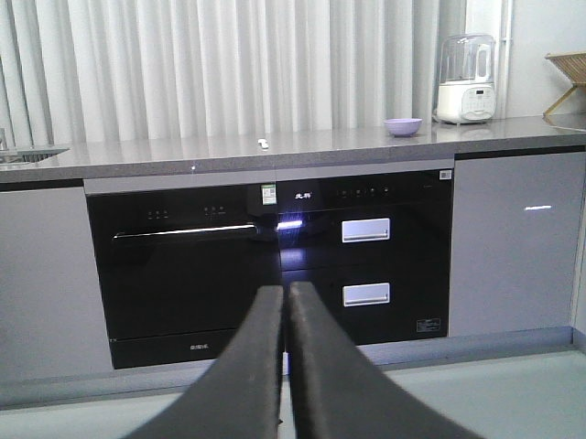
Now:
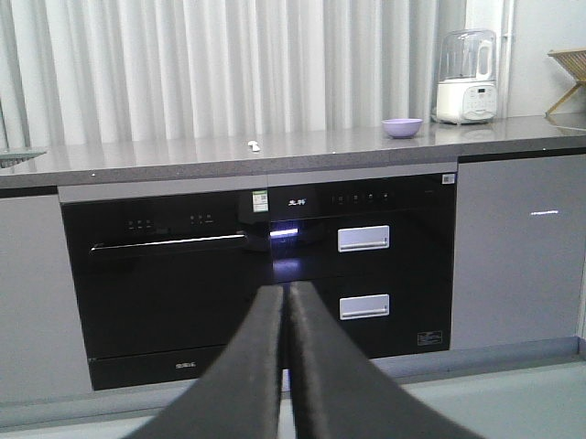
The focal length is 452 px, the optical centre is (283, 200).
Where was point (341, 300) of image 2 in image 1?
[345, 288]
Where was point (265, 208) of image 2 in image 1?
[274, 201]
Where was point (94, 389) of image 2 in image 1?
[114, 367]
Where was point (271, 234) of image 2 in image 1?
[279, 225]
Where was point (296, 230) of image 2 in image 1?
[302, 221]
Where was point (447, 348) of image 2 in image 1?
[445, 335]
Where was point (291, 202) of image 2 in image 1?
[298, 195]
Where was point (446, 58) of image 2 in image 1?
[446, 61]
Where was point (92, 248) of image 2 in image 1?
[115, 236]
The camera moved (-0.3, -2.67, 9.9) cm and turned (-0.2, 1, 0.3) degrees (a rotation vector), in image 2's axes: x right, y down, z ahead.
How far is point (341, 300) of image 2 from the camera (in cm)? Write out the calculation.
Same point in image 1: (345, 288)
Lens distortion: small
With the camera's turn undone = (345, 288) rotated by (0.2, -1, -0.3) degrees = (337, 286)
Shift in y = 286 - 300 = -14 px
Pixels from centre = 286 - 200 = 86 px
Depth = (focal length · move down - pixels from centre · move ahead) / shift = (452 · (-2.67) - 86 · 9.9) / (-14) = (-1206.84 - 851.4) / (-14) = -2058.24 / (-14) = 147.0 cm
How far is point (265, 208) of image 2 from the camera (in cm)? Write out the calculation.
Same point in image 1: (274, 201)
Lens distortion: small
With the camera's turn undone = (274, 201) rotated by (0.2, -1, -0.3) degrees = (266, 199)
Shift in y = 199 - 208 = -9 px, too small to triangulate
Depth by eye ≈ 134.9 cm
